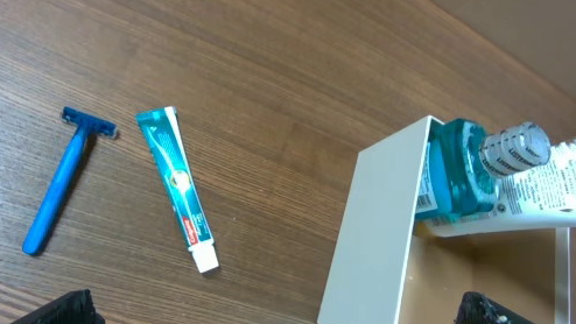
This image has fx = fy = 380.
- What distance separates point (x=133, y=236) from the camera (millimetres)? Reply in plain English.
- Point (x=133, y=236) lies at roughly 293 mm from the camera.
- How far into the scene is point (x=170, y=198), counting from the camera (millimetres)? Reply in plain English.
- In this image, the depth of point (x=170, y=198) is roughly 302 mm.
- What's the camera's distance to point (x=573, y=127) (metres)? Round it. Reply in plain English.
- The camera sees point (x=573, y=127) at a depth of 0.62 m.
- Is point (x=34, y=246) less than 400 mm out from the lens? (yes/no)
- yes
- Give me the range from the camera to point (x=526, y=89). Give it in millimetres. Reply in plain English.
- Point (x=526, y=89) lies at roughly 593 mm from the camera.
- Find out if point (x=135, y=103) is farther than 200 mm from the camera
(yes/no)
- yes
